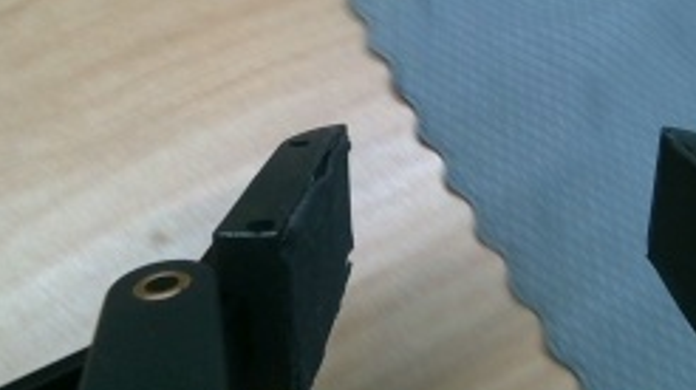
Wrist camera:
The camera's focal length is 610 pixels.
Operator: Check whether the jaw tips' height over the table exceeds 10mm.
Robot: Yes
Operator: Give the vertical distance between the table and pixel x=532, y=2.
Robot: 0mm
